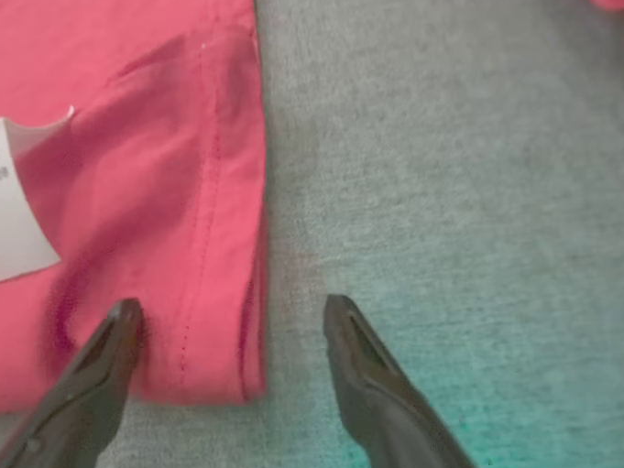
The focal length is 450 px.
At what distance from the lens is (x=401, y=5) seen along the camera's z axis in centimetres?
15.8

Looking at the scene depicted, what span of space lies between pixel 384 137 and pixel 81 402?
101 millimetres

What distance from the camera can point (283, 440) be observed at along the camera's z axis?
95 mm

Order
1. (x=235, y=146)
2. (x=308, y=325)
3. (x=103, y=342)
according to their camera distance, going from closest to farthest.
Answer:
(x=103, y=342), (x=308, y=325), (x=235, y=146)

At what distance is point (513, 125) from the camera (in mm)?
130

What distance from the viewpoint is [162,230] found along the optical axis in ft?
0.378

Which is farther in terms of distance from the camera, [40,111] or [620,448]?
[40,111]

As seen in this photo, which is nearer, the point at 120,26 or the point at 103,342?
the point at 103,342

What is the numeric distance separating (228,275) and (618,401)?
0.084 meters

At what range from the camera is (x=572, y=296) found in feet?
0.354

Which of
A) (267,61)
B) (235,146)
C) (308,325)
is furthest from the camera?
(267,61)

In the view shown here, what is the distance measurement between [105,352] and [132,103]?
7.6cm

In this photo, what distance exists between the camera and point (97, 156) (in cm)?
12.1

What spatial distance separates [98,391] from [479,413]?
0.076 metres

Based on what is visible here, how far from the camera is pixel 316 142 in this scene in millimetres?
132

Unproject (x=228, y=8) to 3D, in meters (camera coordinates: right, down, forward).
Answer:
(-0.029, -0.078, 0.159)

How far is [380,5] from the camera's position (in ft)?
0.522

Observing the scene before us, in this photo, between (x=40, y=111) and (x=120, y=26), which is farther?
(x=120, y=26)

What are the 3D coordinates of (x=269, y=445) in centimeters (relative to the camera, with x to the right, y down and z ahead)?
(-0.9, 4.6, 9.5)

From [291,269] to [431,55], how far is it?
0.260 ft

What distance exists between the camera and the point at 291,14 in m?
0.162

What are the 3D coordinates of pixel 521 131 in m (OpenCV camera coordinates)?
(0.053, -0.026, 0.129)
